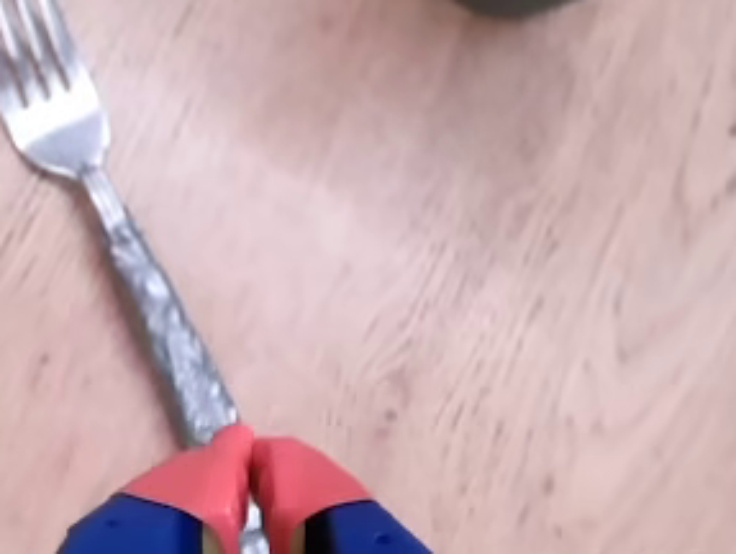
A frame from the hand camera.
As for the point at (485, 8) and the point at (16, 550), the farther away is the point at (485, 8).
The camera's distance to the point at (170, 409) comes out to 12.0 in.
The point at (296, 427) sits 12.6 in from the camera.
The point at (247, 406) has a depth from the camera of 12.4 in.
